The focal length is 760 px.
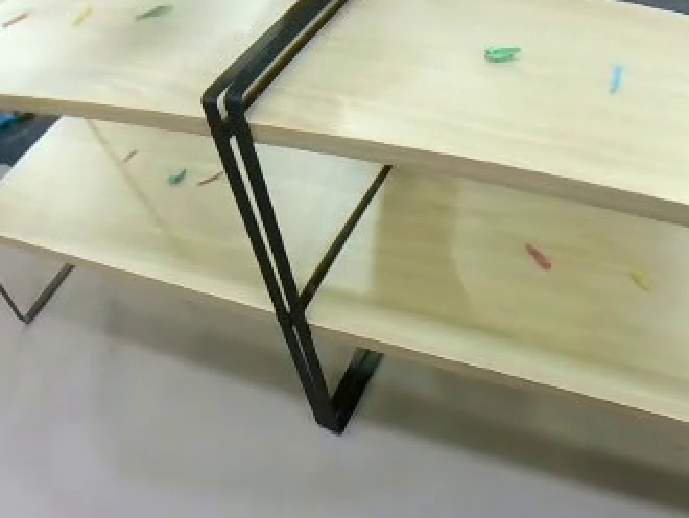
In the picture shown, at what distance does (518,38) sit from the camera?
44.6 centimetres

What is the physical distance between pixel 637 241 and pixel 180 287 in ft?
1.194

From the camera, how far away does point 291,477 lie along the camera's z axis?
0.643 meters

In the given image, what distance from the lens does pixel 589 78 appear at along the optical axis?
409 millimetres

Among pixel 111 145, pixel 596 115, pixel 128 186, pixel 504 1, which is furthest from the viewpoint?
pixel 111 145

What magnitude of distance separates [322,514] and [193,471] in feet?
0.436

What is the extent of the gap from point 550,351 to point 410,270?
12.8 centimetres

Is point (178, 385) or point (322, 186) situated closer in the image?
point (322, 186)

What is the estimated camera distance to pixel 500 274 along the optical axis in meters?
0.554

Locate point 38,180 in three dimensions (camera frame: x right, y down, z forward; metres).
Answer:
(-0.319, -0.088, 0.747)

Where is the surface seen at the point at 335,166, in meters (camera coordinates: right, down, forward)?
(-0.009, -0.083, 0.675)

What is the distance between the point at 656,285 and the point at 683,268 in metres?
0.030

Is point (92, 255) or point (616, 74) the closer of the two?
point (616, 74)

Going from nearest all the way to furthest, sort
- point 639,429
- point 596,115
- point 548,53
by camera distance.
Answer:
point 596,115 < point 548,53 < point 639,429

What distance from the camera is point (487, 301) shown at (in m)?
0.537

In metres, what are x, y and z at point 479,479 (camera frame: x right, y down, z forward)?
(0.113, 0.185, 0.611)

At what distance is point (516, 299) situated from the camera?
535 mm

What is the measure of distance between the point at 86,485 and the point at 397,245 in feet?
1.225

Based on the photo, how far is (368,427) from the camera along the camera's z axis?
66.4cm

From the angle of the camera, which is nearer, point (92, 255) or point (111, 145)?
point (92, 255)

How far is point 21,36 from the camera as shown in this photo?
1.918ft

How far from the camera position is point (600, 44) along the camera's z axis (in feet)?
1.417

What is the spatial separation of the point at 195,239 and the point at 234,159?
20.3cm
